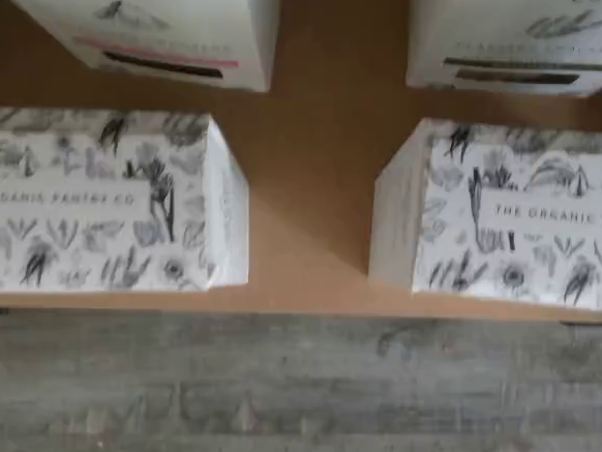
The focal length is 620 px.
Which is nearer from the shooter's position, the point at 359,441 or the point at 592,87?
the point at 592,87

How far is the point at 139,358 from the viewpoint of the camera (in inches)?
18.56

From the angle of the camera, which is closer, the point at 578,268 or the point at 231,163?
the point at 578,268

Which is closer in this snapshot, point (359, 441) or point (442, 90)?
point (442, 90)

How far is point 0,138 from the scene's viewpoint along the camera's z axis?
8.86 inches

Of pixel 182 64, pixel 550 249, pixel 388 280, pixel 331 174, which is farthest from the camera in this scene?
pixel 331 174

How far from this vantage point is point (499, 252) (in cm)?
22.3

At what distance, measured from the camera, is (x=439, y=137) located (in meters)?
0.226

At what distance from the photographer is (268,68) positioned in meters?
0.390

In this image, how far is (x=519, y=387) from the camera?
47.2cm

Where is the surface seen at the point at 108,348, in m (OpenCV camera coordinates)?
(-0.144, 0.091, 0.472)

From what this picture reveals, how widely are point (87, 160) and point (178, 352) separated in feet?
0.905

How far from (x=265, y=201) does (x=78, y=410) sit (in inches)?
8.49

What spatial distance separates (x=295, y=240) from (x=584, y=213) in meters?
0.215

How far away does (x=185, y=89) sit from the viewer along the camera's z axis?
0.412 m

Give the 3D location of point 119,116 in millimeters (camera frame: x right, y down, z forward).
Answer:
(-66, -40, 229)

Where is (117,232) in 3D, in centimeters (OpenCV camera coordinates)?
(-6.5, 0.2, 22.4)

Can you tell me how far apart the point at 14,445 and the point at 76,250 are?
31.2 centimetres

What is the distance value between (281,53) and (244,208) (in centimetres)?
11.4

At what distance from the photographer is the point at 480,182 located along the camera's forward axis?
0.223m

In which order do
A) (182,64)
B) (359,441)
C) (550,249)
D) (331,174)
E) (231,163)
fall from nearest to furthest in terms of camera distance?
(550,249)
(231,163)
(182,64)
(331,174)
(359,441)

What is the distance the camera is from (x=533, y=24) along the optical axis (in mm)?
302

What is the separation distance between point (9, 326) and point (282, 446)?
0.222 metres
